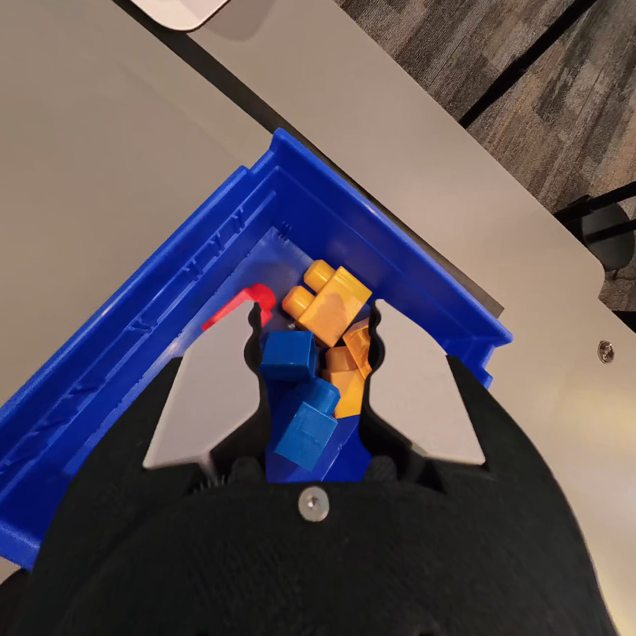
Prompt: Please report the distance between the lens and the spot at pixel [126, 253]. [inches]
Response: That's 8.9 in.

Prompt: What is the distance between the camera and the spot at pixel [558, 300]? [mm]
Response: Approximately 347 mm.

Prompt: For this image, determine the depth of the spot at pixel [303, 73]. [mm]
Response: I'd estimate 281 mm.

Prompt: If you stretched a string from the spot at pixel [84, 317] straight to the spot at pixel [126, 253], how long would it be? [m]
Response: approx 0.061 m

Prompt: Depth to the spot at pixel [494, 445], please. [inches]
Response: Close to 2.5 in.

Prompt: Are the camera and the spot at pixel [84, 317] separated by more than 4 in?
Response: yes

